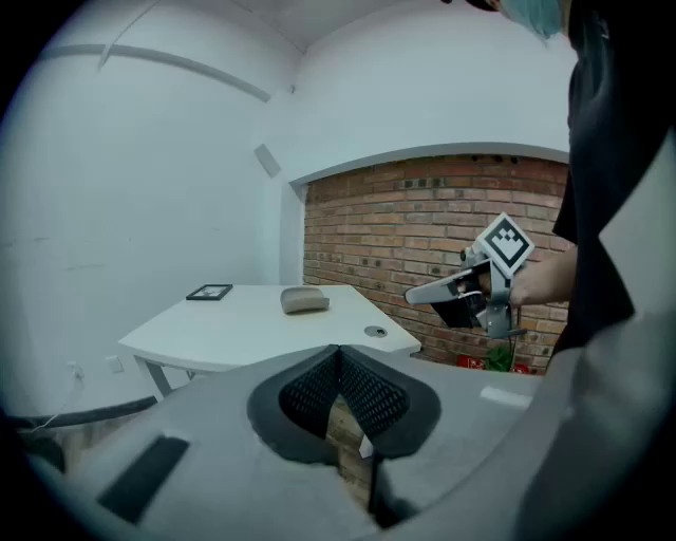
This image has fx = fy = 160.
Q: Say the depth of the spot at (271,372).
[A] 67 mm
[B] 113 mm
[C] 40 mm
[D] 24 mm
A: A
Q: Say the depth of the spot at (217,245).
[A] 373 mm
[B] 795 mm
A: B
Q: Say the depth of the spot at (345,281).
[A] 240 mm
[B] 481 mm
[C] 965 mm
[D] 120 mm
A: C
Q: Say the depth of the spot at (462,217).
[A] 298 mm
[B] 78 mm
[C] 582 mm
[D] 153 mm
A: C
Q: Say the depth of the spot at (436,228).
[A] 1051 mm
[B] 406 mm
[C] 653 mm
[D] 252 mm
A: C
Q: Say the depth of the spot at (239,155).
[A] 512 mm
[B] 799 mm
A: B
